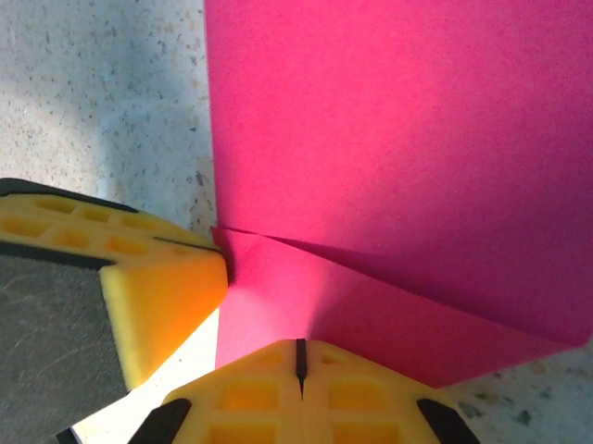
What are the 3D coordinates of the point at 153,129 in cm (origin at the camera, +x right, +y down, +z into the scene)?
(-5.3, -3.6, 13.3)

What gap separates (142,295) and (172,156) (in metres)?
0.059

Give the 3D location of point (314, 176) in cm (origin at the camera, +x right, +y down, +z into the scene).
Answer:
(0.4, -1.2, 8.9)

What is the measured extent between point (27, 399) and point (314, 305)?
7.0cm

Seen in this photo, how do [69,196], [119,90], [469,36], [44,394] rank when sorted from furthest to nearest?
[119,90] → [69,196] → [44,394] → [469,36]

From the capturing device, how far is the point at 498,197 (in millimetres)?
63

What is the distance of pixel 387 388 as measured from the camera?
0.066 meters

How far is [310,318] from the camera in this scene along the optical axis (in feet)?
0.314

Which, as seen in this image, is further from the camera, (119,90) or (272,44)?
(119,90)

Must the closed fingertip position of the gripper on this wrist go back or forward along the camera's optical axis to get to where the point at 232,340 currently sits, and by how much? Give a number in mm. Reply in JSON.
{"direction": "forward", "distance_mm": 31}

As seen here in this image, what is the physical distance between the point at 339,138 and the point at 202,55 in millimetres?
55

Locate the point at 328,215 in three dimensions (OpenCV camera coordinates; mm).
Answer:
(7, -2, 88)

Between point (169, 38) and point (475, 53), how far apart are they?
0.313ft

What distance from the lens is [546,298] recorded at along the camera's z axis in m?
0.062

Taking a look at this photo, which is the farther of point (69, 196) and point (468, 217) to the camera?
point (69, 196)

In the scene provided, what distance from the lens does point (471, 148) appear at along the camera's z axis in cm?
6.5

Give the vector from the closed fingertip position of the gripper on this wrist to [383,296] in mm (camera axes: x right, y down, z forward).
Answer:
(18, -19, -12)

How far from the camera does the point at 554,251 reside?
0.059 metres

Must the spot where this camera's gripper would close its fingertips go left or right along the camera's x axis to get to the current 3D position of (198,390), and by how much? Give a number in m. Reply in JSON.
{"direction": "left", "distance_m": 0.019}

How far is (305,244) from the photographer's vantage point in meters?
0.094

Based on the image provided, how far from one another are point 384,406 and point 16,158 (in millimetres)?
306

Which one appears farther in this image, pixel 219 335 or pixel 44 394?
pixel 219 335

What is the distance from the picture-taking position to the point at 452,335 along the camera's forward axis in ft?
0.238

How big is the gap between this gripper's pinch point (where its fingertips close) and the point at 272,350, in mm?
14

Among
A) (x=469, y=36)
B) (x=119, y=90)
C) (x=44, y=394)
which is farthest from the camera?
(x=119, y=90)

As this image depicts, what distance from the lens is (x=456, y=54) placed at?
0.063 meters
